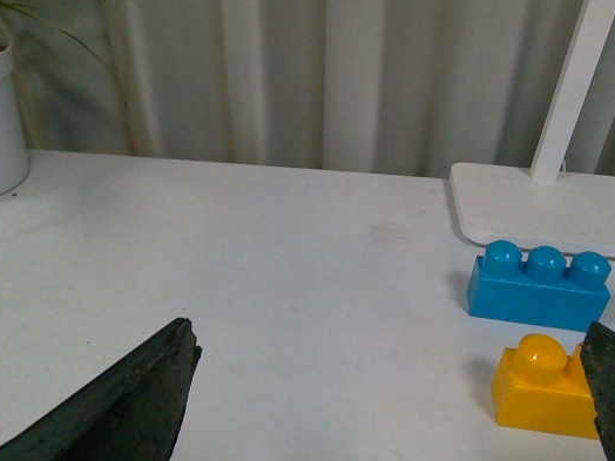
Q1. The blue brick at pixel (536, 290): how long?
A1. around 98 mm

Q2. The blue brick at pixel (536, 290) less wide than 100 mm? (yes/no)
A2. yes

Q3. Which of the two, the yellow block or the blue brick at pixel (536, 290), is further from the camera?
A3. the blue brick

